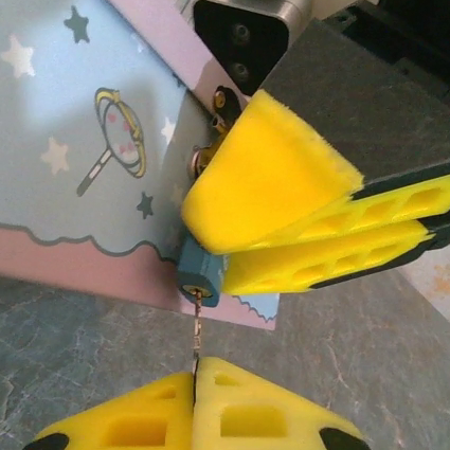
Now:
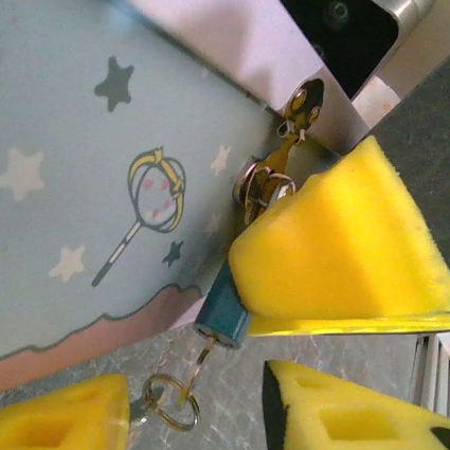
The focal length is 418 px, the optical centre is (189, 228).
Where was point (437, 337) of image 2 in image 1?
out of view
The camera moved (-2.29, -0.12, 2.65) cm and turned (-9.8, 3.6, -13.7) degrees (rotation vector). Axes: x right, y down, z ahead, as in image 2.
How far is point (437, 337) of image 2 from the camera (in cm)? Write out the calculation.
Same point in image 1: out of view, so can't triangulate
Depth by eye ≈ 64.4 cm
